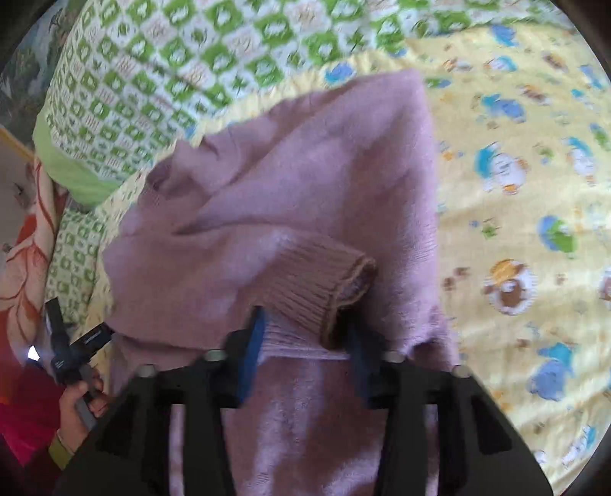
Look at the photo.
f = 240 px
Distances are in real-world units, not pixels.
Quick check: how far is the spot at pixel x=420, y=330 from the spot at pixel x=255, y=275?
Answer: 98 mm
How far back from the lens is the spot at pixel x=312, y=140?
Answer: 144 mm
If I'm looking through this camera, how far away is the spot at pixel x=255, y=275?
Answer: 141 mm
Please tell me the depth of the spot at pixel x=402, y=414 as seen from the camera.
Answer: 48 mm
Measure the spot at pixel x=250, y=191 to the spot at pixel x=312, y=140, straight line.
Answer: 60 mm
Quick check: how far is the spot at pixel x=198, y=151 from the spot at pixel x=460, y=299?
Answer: 292 mm
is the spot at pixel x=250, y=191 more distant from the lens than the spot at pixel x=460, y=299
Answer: yep
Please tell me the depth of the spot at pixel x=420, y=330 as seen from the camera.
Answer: 88 mm
